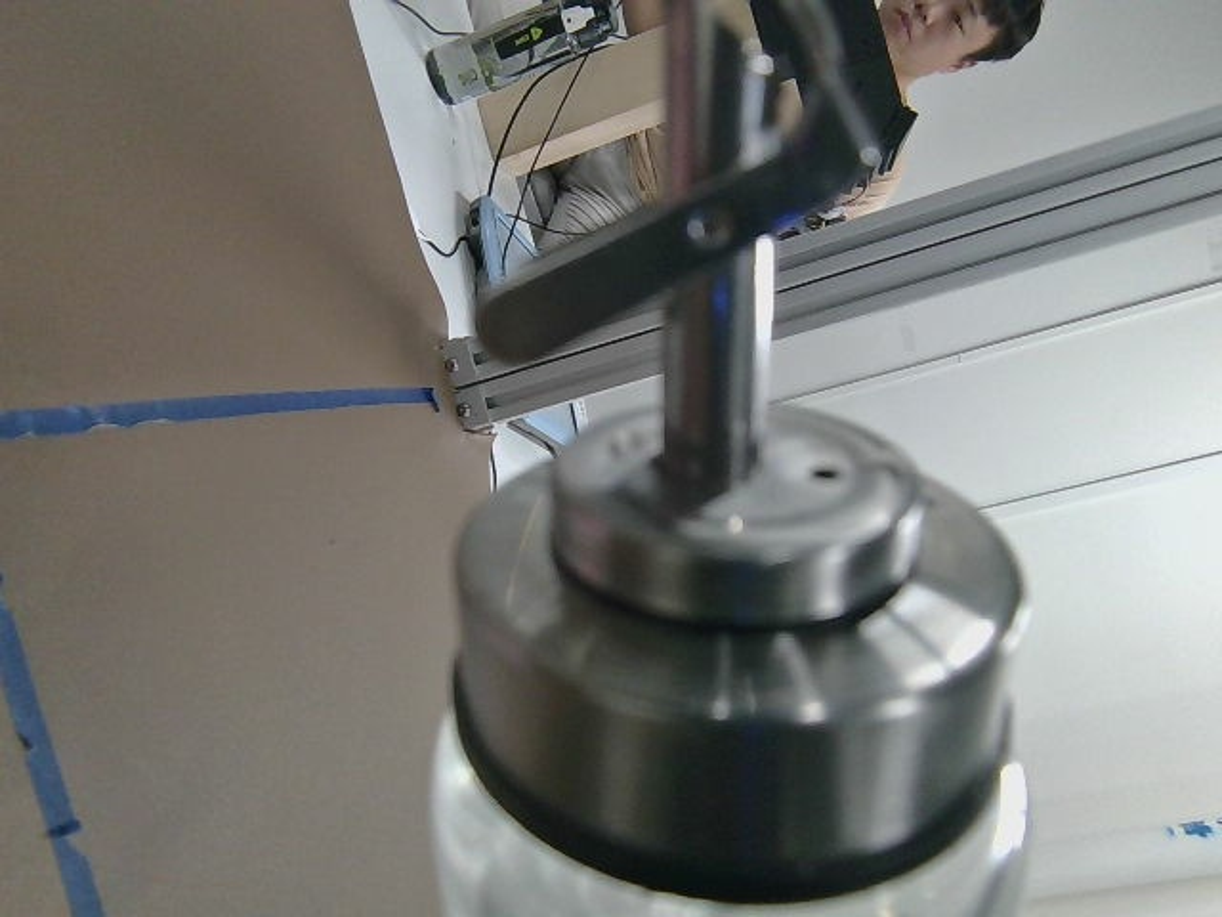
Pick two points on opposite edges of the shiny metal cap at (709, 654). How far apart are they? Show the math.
Physical size ≈ 9.3 cm
Edges: (462, 647), (1004, 663)
Apparent size = sqrt((1004 - 462)^2 + (663 - 647)^2) = 542 px
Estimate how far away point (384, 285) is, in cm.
57.8
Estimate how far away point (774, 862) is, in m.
0.136
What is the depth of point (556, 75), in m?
1.218
